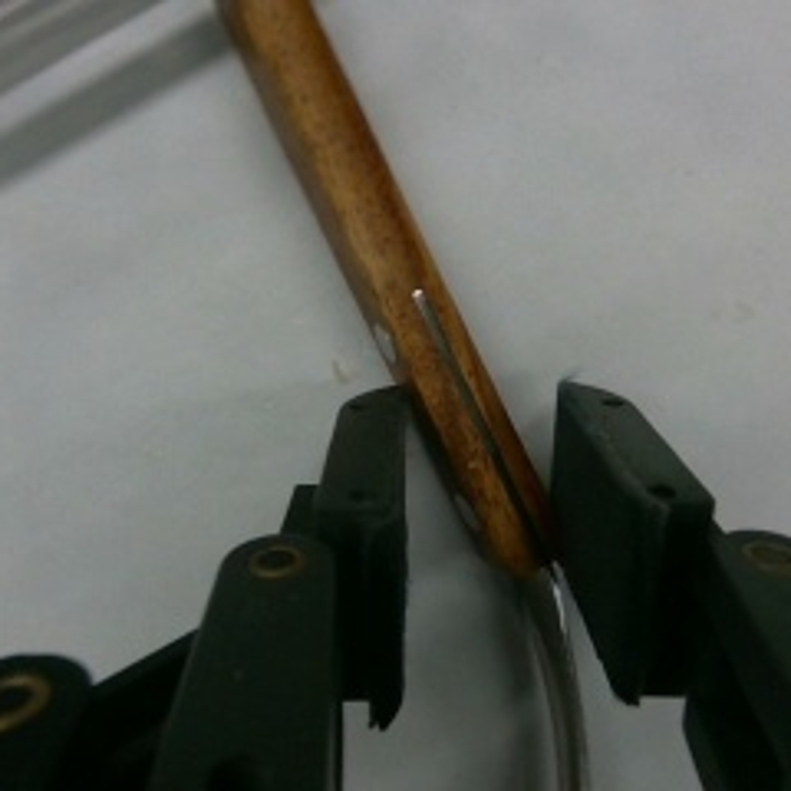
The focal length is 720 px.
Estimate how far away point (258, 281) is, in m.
0.112
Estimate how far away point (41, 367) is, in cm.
11.1
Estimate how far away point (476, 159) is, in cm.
11.2
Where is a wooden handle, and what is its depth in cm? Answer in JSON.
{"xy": [482, 453], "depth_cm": 9.5}
